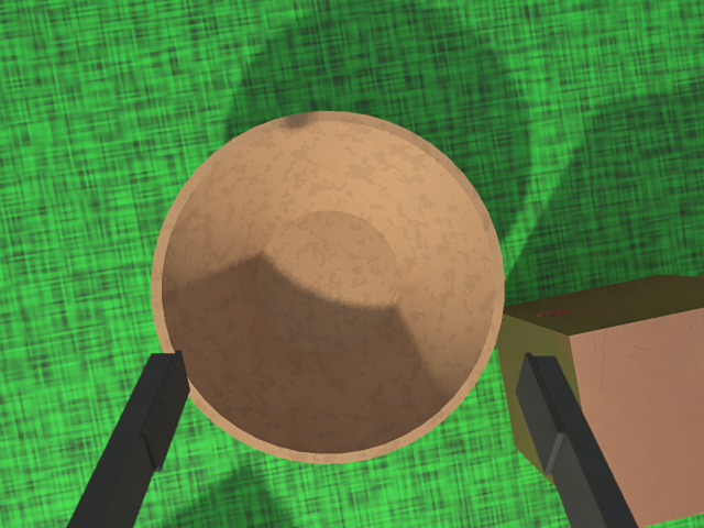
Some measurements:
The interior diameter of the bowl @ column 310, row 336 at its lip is 108 mm.
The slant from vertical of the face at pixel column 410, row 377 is 34°.
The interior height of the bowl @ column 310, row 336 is 39 mm.
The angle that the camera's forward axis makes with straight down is 4°.
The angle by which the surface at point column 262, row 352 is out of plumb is 37°.
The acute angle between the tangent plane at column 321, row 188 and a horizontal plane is 53°.
